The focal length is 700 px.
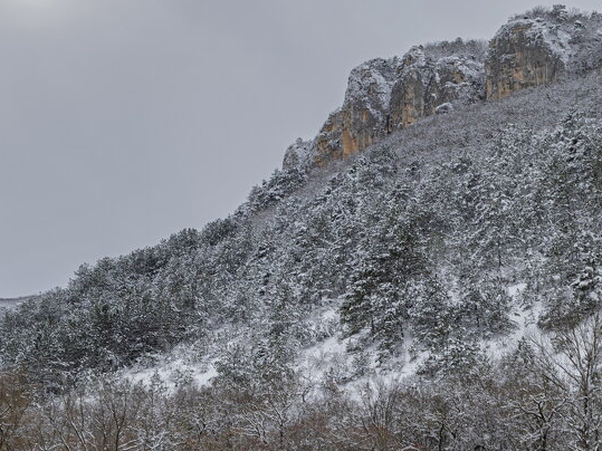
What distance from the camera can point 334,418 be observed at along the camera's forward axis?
43349mm

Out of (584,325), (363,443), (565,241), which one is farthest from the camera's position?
(565,241)

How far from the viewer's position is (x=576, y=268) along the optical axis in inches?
2149

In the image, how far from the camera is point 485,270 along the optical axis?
65.8 meters

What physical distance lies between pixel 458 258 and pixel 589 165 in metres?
16.4

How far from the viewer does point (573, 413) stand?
28897mm

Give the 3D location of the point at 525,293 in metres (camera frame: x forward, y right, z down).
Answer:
(58.15, 19.53, 5.84)

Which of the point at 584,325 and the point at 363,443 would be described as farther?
the point at 584,325

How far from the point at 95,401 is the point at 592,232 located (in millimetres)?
46548

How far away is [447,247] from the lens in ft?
240

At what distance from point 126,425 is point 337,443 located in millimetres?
14300

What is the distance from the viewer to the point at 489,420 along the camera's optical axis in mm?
38144

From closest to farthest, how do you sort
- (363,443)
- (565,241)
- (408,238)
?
1. (363,443)
2. (565,241)
3. (408,238)

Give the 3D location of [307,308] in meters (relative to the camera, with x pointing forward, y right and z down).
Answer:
(77.33, 0.98, 9.22)

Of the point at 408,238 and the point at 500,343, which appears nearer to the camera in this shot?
the point at 500,343

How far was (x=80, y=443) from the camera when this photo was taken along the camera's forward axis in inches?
1709

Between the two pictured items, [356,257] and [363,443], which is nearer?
[363,443]

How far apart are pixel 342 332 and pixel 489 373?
85.0ft

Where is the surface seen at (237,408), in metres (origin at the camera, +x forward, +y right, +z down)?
(52.41, -4.50, 13.57)

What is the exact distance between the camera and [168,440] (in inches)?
1817

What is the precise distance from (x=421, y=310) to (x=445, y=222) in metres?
21.7

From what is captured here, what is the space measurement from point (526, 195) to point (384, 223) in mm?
15275

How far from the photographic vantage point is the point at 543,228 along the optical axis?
65.5 meters
